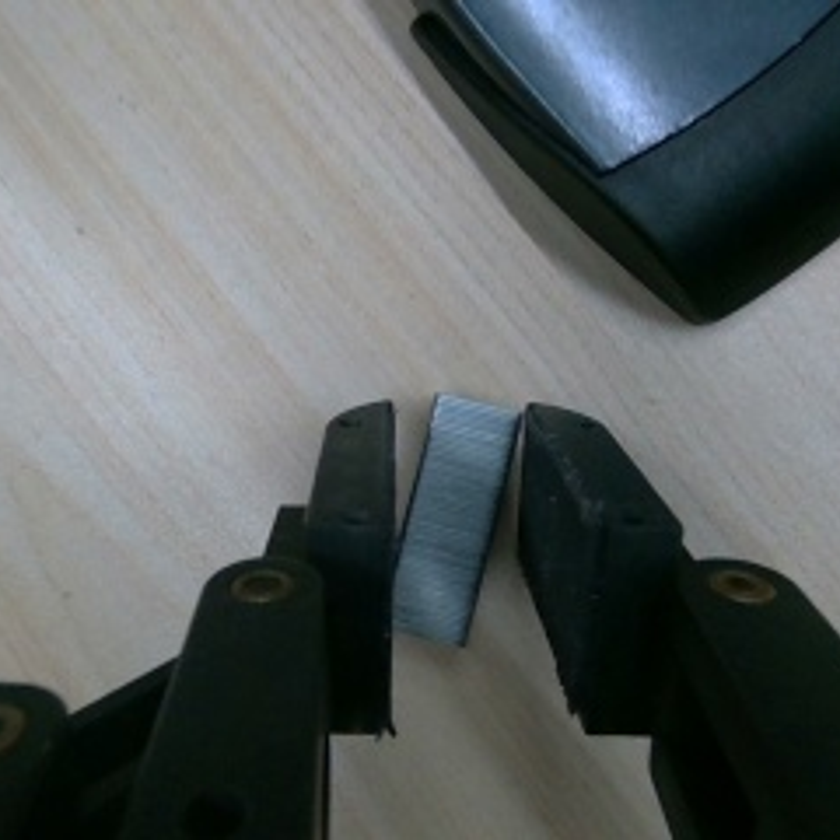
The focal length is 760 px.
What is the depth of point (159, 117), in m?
0.12
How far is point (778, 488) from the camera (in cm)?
11.4
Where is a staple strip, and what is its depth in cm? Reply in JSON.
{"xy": [453, 516], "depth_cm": 9.4}
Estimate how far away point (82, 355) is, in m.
0.12
